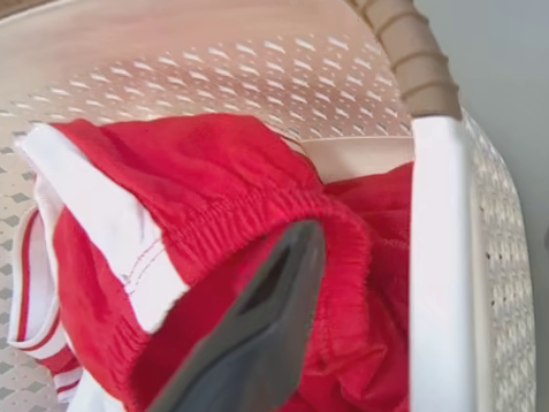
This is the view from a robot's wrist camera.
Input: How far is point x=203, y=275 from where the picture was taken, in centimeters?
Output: 18.1 cm
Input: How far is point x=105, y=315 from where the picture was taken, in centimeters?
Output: 21.1 cm
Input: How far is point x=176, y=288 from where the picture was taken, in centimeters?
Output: 18.5 cm
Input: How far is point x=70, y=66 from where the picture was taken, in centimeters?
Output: 25.2 cm
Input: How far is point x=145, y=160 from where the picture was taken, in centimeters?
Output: 21.2 cm
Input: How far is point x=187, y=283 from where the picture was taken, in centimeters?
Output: 18.3 cm
